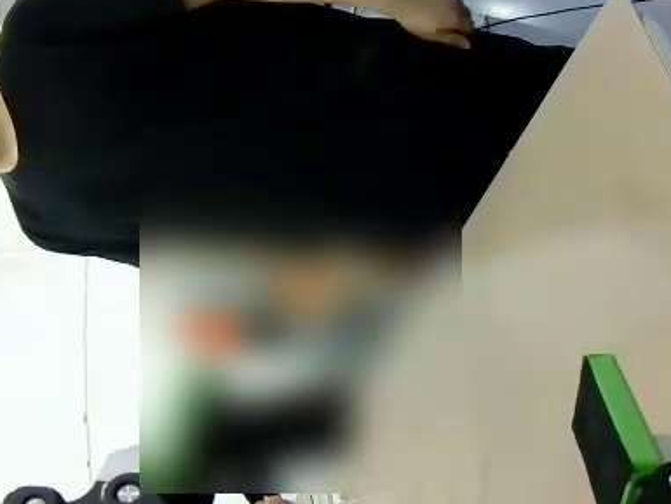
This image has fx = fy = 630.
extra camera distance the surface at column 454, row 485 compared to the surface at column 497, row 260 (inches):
5.6
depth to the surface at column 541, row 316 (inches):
20.5
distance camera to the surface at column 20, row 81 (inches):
24.7
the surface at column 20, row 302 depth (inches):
215.3
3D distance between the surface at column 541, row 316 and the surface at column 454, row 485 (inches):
12.9
